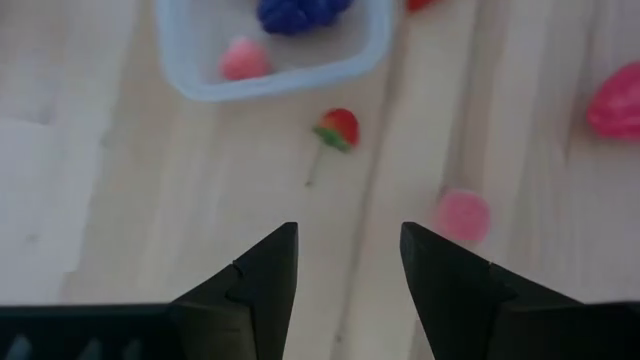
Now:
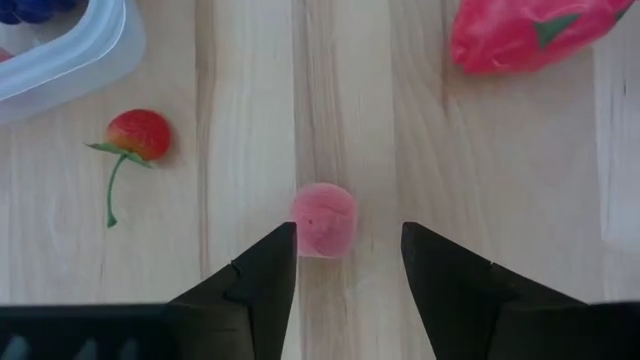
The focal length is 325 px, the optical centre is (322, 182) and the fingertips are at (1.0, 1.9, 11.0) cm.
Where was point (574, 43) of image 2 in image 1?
out of view
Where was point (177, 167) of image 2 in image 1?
[355, 155]
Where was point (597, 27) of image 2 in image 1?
out of view
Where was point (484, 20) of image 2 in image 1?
[623, 99]
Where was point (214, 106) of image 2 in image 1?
[392, 118]
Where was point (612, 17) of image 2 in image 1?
out of view
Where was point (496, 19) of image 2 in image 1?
[633, 100]
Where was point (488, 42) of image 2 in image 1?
[622, 116]
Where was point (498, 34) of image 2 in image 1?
[630, 111]
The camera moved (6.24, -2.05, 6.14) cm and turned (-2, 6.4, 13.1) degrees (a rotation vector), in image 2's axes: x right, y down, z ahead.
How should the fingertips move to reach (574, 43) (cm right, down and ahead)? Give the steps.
In image 1: out of view, so can't triangulate
Estimated depth: about 11.5 cm
Right of the camera = (x - centre x) * depth / focal length = (574 - 322) * 11.5 / 325 = 8.9 cm
Down from the camera = (y - centre y) * depth / focal length = (43 - 182) * 11.5 / 325 = -4.9 cm
From the fingertips = (right, down, depth) - fingertips = (8.9, -4.9, 11.5) - (1.0, 1.9, 11.0) = (7.9, -6.8, 0.5) cm
Between the fingers? no
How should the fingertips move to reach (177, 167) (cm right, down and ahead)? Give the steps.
In image 1: (355, 155)
Lens distortion: small
Without the rotation = (355, 155) rotated by (2, -6.4, -13.1) degrees = (311, 141)
Parallax in x = 311 - 177 = 134 px
Pixels from centre = 311 - 322 = -11 px
Depth = (focal length * move right - pixels from centre * move ahead) / parallax = (325 * 6.24 - (-11) * 6.14) / 134 = (2028 - (-67.54)) / 134 = 2095.54 / 134 = 15.6 cm
Right of the camera = (x - centre x) * depth / focal length = (177 - 322) * 15.6 / 325 = -7.0 cm
Down from the camera = (y - centre y) * depth / focal length = (167 - 182) * 15.6 / 325 = -0.7 cm
From the fingertips = (right, down, depth) - fingertips = (-7.0, -0.7, 15.6) - (1.0, 1.9, 11.0) = (-8.0, -2.6, 4.6) cm
Between the fingers? no
